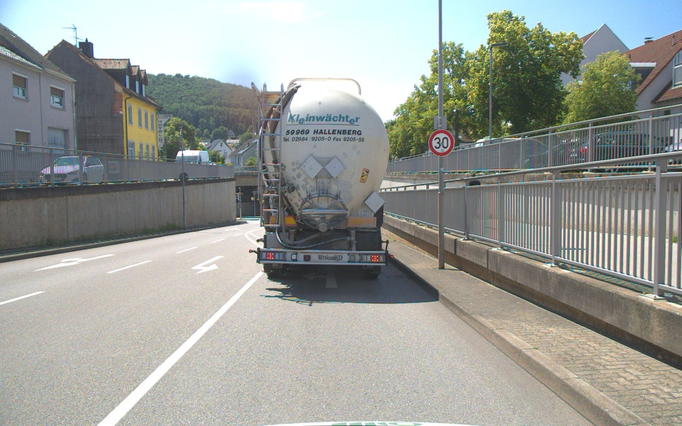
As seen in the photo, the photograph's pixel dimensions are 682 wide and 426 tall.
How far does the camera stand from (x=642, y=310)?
541 centimetres

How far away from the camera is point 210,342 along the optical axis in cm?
654

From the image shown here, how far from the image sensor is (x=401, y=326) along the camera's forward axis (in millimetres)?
7564

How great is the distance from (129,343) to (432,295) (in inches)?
218

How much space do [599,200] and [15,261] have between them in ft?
49.4

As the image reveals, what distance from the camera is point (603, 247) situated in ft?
21.6

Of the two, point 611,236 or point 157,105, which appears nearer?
point 611,236

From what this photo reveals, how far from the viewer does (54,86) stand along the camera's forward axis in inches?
1450

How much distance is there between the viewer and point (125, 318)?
7.93 metres

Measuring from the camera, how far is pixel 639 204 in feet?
18.9

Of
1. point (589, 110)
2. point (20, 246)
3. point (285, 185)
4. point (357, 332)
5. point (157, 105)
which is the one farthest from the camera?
point (157, 105)

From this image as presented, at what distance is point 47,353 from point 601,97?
154 ft

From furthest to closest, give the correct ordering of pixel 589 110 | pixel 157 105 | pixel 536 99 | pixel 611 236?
pixel 157 105 > pixel 589 110 > pixel 536 99 > pixel 611 236

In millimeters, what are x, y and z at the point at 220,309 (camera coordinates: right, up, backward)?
(-1928, -1444, -8747)

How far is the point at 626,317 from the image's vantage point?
225 inches

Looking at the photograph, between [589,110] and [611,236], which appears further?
[589,110]

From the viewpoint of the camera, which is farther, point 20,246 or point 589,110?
point 589,110

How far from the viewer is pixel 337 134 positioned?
10.1 metres

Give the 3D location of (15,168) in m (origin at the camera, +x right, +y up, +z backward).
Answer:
(-10.36, 1.23, -17.96)

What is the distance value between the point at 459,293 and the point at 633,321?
4.12 m

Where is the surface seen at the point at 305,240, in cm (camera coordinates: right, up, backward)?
(-77, -54, -1073)

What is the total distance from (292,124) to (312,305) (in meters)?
3.12

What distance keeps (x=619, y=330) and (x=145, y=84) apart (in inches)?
2325
